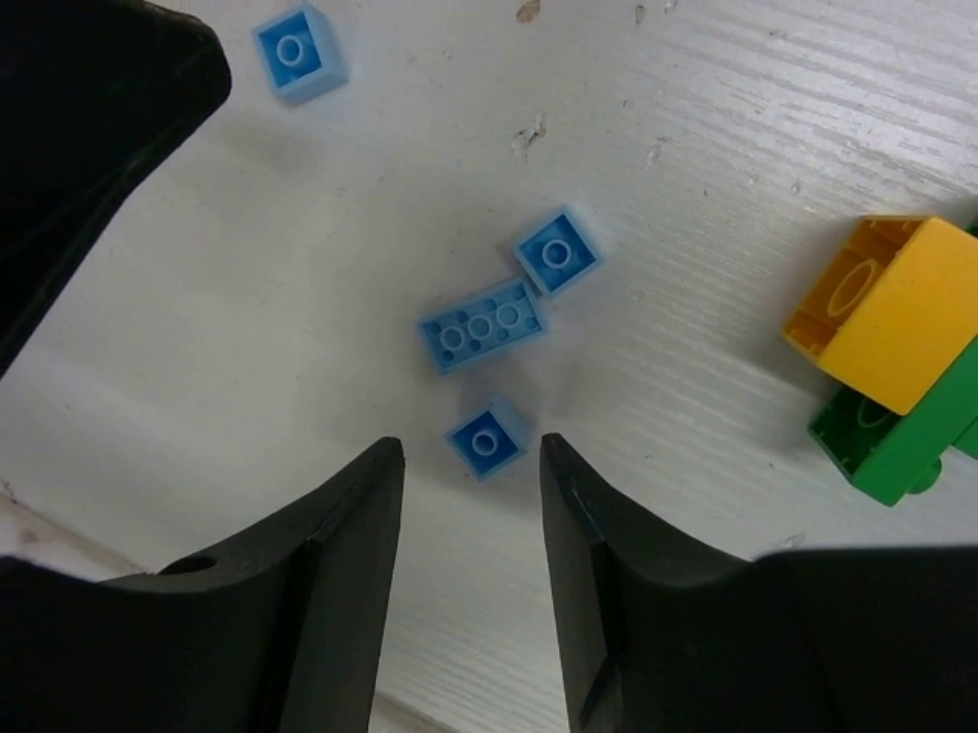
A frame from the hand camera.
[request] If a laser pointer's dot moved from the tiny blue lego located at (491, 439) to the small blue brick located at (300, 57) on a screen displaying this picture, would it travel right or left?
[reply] left
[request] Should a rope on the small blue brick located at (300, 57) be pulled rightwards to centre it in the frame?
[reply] yes
